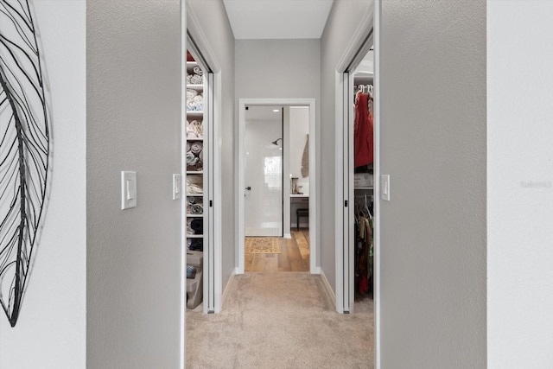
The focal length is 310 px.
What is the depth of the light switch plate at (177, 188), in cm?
147.7
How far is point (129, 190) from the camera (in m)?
0.995
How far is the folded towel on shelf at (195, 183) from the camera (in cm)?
296.9
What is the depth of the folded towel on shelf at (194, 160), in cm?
294.7
